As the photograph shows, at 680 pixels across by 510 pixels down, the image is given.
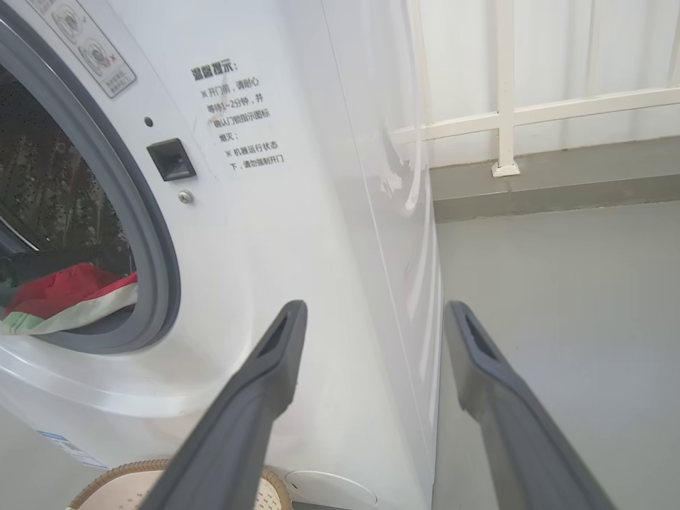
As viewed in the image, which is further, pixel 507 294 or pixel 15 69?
pixel 507 294

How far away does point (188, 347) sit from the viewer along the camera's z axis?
29.3 centimetres

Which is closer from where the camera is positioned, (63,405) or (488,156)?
(63,405)

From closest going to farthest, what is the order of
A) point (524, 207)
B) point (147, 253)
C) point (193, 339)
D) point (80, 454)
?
point (147, 253) < point (193, 339) < point (80, 454) < point (524, 207)

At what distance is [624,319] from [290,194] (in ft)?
2.080

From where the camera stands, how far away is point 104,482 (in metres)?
0.392

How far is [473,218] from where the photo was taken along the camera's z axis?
89.0cm

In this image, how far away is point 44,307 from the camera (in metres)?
0.352

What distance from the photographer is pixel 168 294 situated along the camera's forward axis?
0.261 meters

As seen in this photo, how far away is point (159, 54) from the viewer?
143 millimetres

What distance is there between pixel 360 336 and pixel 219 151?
4.89 inches

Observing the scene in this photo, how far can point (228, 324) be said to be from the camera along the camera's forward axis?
256 mm

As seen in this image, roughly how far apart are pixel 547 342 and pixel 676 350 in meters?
0.176

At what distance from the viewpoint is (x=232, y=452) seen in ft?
0.195

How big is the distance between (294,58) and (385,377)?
18.6 centimetres

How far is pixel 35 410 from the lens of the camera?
1.465 feet

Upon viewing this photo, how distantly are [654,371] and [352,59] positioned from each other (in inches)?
22.90

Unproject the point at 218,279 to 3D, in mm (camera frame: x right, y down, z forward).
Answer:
(-79, 17, 234)

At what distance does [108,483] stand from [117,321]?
0.206 metres

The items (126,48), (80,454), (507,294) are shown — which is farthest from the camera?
(507,294)

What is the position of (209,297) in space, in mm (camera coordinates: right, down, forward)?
(-91, 30, 248)

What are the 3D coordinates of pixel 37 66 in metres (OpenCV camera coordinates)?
(-0.155, -0.097, 0.180)

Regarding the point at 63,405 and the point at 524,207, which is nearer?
the point at 63,405
